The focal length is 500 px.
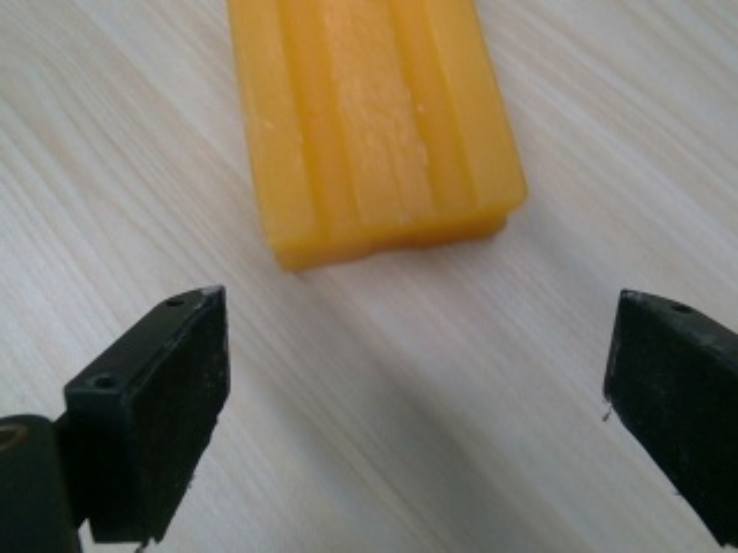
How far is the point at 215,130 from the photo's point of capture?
16.6 centimetres

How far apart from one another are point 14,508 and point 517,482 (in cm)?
13.2

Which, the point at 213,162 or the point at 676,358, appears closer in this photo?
the point at 676,358

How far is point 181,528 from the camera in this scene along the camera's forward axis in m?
0.141

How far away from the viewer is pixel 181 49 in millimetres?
172

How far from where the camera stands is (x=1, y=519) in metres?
0.049

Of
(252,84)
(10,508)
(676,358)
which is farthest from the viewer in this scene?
(252,84)

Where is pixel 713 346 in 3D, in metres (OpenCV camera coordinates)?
(0.050, 0.010, 0.072)

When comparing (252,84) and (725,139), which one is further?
(725,139)

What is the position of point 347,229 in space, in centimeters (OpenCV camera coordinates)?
(-0.6, -1.2, 13.0)

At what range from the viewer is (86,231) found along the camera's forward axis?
15.8 centimetres

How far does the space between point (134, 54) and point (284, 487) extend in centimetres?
15.1

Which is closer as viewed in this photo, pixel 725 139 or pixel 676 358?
pixel 676 358

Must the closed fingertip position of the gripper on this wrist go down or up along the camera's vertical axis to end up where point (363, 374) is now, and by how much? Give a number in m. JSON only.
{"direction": "down", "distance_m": 0.021}

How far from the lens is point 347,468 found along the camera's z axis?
0.147m

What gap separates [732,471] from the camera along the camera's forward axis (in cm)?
6.7

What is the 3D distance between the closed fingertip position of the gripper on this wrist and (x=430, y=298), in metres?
0.046

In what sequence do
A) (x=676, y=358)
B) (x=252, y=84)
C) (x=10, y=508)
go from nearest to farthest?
(x=10, y=508) < (x=676, y=358) < (x=252, y=84)

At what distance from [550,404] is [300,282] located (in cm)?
8.5

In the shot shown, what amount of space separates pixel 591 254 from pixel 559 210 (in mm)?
18

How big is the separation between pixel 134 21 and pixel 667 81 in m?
0.188

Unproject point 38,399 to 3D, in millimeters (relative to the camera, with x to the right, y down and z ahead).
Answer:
(-98, 37, 147)

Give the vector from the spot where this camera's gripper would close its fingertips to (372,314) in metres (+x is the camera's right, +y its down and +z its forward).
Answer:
(-0.007, 0.003, 0.043)

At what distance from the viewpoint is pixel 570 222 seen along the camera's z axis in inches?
6.43

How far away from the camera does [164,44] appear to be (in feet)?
0.565

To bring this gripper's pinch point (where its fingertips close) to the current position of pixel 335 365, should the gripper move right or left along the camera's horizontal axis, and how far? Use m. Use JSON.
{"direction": "left", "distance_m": 0.019}

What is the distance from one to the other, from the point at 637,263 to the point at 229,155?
0.451ft
